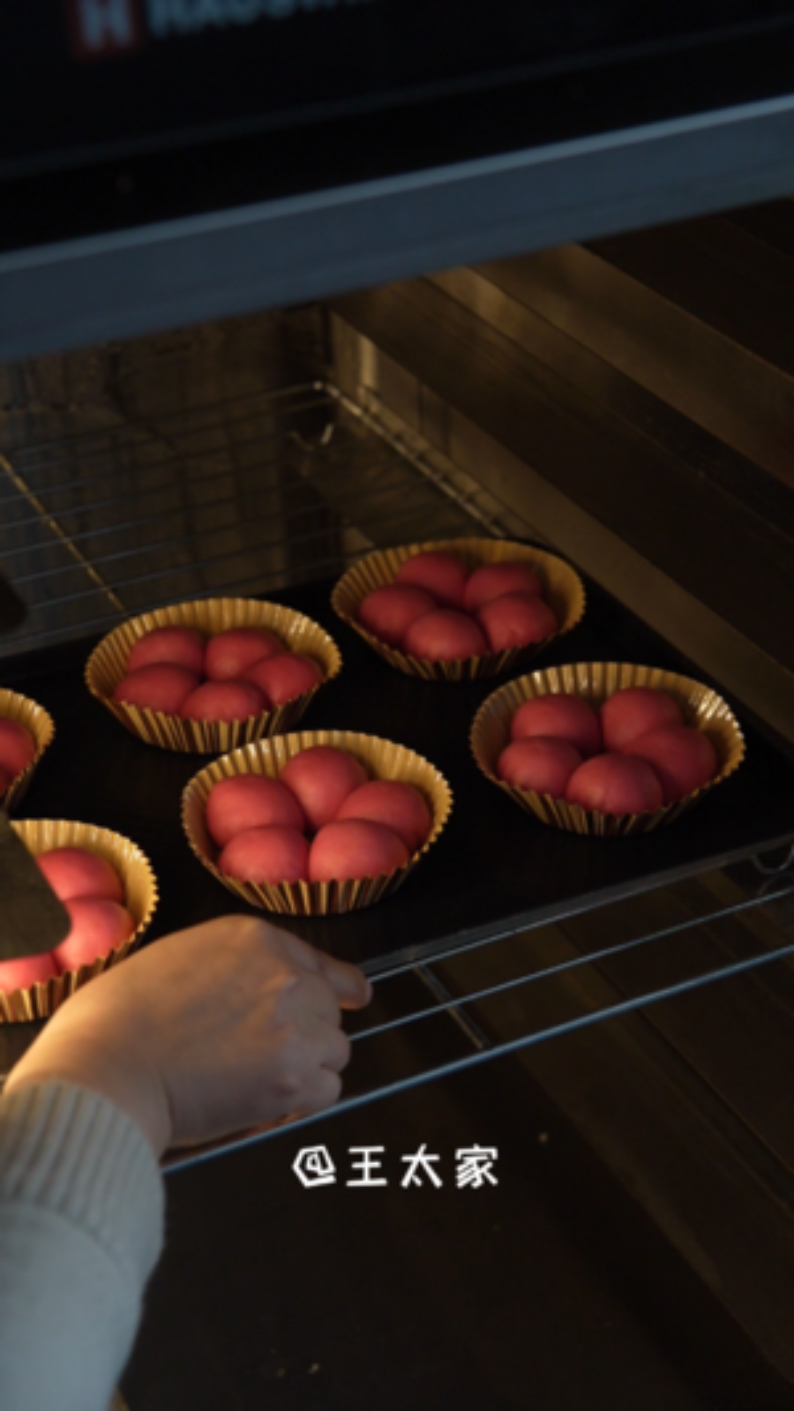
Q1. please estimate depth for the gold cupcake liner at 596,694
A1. It's about 38.9 in away.

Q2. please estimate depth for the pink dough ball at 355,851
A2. It's about 34.4 in away.

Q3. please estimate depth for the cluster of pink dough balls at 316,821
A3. It's about 36.6 in away.

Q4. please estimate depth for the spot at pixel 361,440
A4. It's about 44.9 in away.

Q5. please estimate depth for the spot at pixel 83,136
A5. It's about 20.2 in away.

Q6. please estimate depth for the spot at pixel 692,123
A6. It's about 21.3 in away.

